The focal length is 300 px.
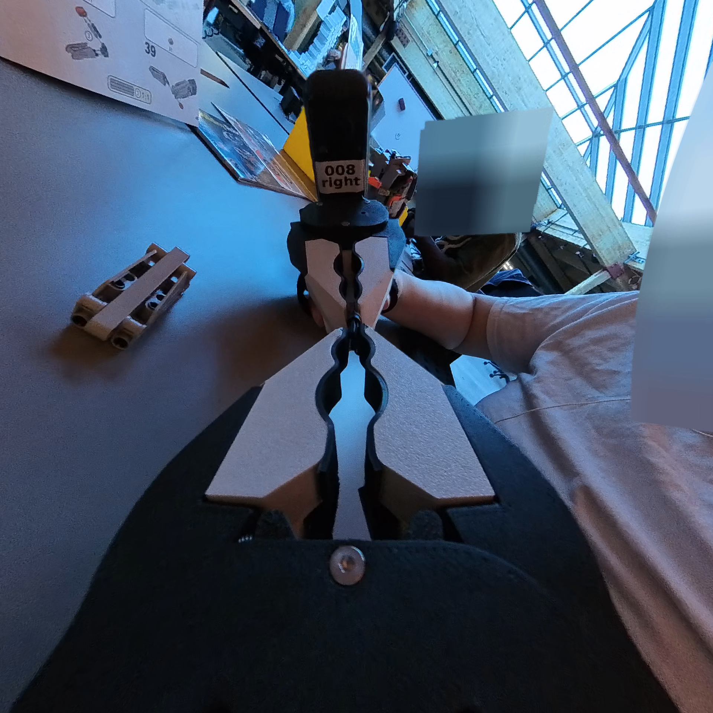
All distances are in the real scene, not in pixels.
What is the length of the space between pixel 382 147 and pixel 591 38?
4670 millimetres

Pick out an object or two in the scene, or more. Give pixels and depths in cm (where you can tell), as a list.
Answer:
- grey beam assembly (131,293): 13.5 cm
- booklet (247,154)
- grey tabletop (116,405): 12.1 cm
- instruction sheet (96,50): 21.8 cm

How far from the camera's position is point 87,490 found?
10.0cm

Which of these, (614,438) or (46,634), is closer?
(46,634)

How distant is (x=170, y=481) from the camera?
0.223 feet

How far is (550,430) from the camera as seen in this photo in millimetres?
294

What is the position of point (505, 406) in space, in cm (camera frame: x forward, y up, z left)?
(36.3, -6.1, -18.1)

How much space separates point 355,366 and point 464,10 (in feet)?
22.26

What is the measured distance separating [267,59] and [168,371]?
5.14 metres

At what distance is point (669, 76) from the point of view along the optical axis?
15.420 ft

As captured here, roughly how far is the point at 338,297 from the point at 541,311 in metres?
0.35

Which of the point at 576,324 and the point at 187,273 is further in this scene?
the point at 576,324

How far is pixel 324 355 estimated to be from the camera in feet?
0.36

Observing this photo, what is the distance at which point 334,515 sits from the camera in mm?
166

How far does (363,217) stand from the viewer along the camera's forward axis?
9.43 inches

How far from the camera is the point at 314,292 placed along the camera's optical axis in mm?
194

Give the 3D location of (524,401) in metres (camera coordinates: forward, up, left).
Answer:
(0.350, -0.053, -0.197)

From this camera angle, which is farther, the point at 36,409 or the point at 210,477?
the point at 36,409
